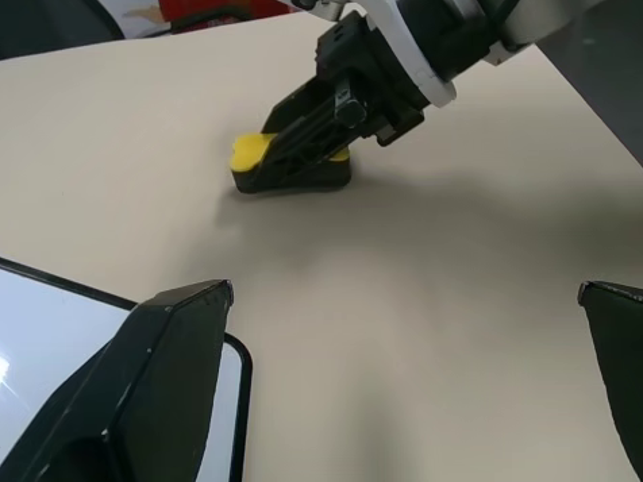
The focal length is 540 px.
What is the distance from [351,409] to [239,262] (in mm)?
111

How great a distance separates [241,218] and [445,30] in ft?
0.503

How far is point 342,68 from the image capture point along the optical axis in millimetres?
264

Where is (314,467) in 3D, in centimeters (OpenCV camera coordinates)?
(-0.3, 8.4, 19.6)

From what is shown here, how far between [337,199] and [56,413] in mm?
260

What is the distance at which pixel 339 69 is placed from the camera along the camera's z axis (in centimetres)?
26.5

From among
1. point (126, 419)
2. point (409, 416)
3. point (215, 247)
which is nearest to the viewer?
point (126, 419)

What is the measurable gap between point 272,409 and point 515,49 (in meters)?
0.201

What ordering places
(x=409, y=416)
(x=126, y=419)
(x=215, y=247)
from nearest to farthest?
(x=126, y=419)
(x=409, y=416)
(x=215, y=247)

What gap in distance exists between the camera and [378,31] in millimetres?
251

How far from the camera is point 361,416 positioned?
20.9 centimetres

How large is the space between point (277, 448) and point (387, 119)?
0.564ft

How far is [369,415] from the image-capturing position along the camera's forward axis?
0.209 m

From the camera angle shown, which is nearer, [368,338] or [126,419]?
[126,419]

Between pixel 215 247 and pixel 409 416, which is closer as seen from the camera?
pixel 409 416

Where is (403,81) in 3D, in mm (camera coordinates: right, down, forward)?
(40, -78, 260)

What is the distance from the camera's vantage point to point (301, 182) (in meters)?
0.317

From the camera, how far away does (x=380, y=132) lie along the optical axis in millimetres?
291

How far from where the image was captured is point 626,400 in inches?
3.24

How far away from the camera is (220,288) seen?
0.102m

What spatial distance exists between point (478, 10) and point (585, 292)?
0.180 m

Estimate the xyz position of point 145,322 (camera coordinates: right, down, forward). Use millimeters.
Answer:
(-24, 11, 75)
